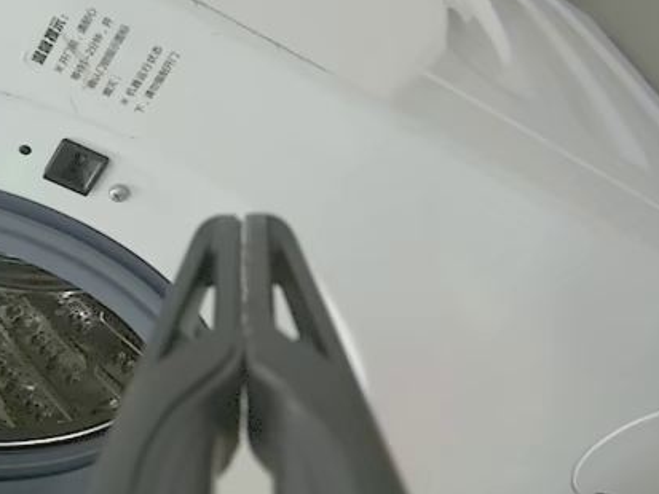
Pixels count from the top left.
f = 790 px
Prompt: Estimate the distance from the camera to the surface at (377, 351). (in cm) Tell me briefly.
Response: Roughly 41.1 cm from the viewpoint.

Prompt: Depth reading at the surface at (358, 286), in cm? Answer in a sentence.
Response: I'd estimate 37.7 cm.

Prompt: Work out how far the surface at (134, 266) is from the surface at (363, 252). (in cm) Tell me briefly.
Response: Around 11.1 cm, point to point.

Prompt: Checking: how far is the surface at (7, 161) from my camera right now, in cm? Tell me briefly.
Response: Roughly 32.7 cm.

Prompt: Which has more distance from the camera: the surface at (26, 131) or the surface at (134, 266)? Answer in a sentence.
Response: The more distant is the surface at (134, 266).

Prompt: Can you measure the surface at (26, 131) to the surface at (358, 286), in cm? Tell me briefly.
Response: Close to 16.6 cm.

Prompt: So is the surface at (363, 252) further from the camera than 90 cm, would you say? (yes/no)
Response: no

Prompt: How far off is the surface at (372, 40) from whoever took this picture, in cm? Answer in a sentence.
Response: The depth is 36.0 cm.

